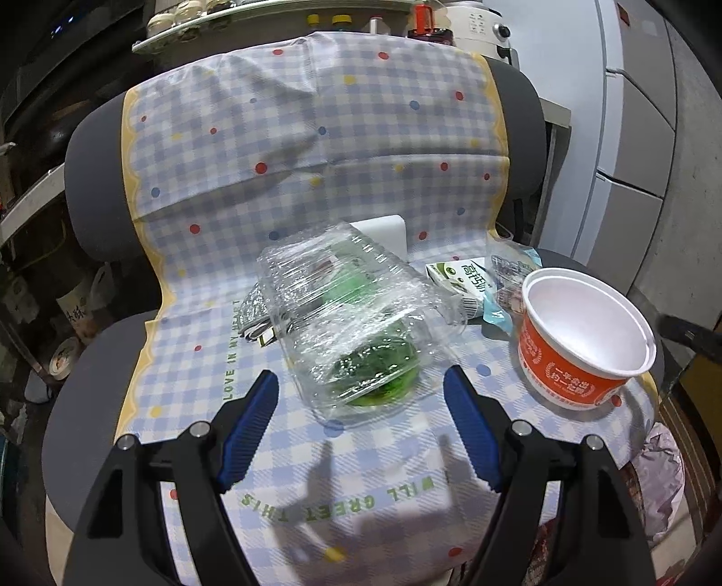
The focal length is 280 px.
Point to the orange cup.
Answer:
(582, 347)

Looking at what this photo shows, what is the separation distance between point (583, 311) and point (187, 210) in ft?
1.641

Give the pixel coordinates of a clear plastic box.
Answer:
[348,315]

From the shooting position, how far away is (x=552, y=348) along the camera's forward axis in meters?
0.163

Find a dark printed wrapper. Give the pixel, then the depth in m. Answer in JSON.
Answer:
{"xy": [253, 310], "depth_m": 0.273}

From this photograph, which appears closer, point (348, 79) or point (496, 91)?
point (348, 79)

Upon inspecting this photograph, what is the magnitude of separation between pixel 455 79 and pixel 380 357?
408mm

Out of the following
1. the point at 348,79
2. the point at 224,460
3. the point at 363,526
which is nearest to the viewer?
the point at 224,460

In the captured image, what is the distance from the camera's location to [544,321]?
0.242 metres

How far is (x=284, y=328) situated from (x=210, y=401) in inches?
4.05

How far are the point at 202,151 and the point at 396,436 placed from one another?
0.383 metres

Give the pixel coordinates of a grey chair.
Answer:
(81,180)

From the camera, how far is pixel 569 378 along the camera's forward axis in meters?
0.157

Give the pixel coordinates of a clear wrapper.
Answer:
[510, 274]

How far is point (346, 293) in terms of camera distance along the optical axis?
218 millimetres

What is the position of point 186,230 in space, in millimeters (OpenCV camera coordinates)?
(-244, -103, 324)

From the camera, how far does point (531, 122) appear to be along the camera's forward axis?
1.108 feet

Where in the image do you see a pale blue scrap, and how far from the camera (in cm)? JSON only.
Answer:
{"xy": [497, 315], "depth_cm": 26.7}

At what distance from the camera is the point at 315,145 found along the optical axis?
0.300 meters

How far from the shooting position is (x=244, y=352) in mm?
263

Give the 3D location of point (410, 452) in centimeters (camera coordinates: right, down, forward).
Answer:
(3.5, 10.3, 17.2)

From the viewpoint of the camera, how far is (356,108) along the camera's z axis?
285mm

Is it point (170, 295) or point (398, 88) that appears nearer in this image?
point (398, 88)
